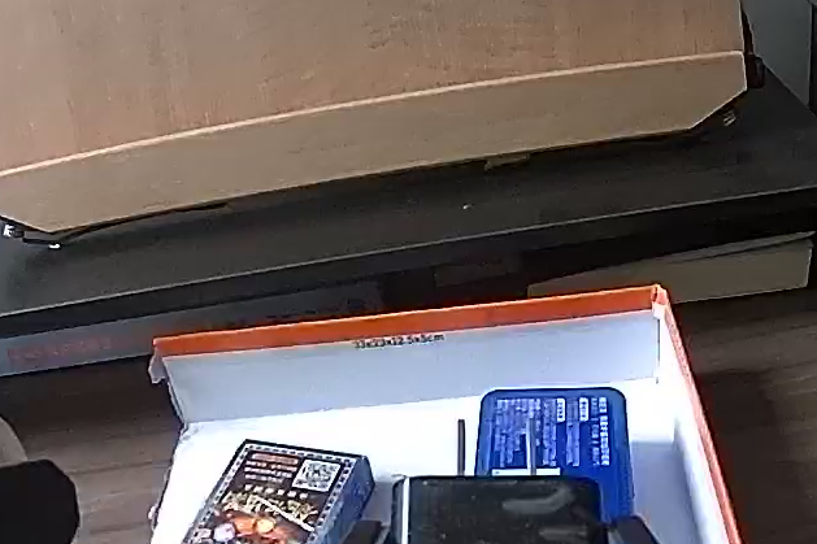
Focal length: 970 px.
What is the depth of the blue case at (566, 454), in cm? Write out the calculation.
True span ≈ 5.8 cm
Edge pixels: (474, 454), (630, 454)
Span in the image = 630 - 474 = 156 px
Distance from the camera = focal length * true span / span in the image = 970 * 5.8 / 156 = 36.1 cm
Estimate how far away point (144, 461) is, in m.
0.43
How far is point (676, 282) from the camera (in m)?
0.46
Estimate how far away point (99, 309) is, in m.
0.41
